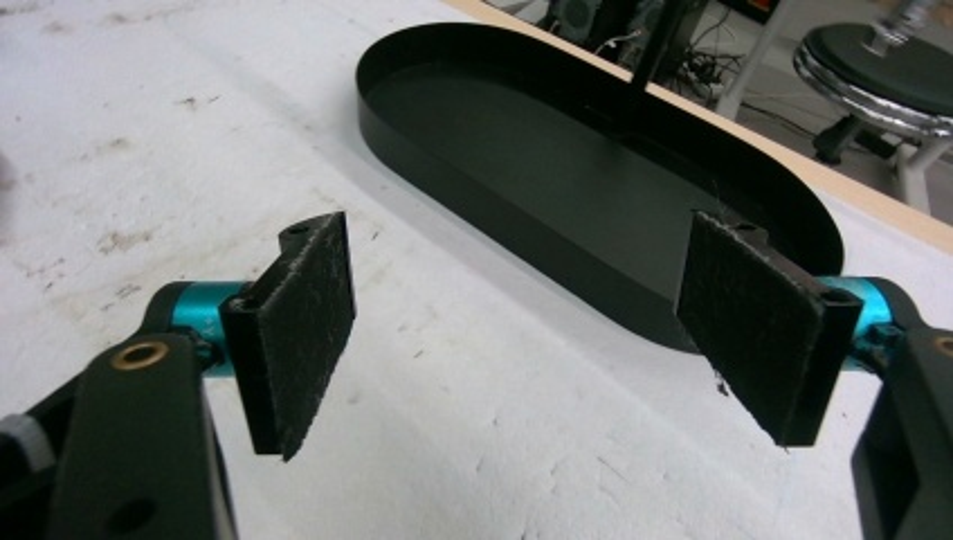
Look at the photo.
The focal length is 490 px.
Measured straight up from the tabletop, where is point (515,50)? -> It's 1.0 inches up.
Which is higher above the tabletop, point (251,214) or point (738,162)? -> It's point (738,162).
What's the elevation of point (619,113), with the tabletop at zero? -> It's 0.7 inches up.
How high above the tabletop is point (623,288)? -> Its height is 0.9 inches.
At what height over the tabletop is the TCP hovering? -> I'd estimate 3.7 inches.
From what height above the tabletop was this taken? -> The camera is at 7.2 inches.
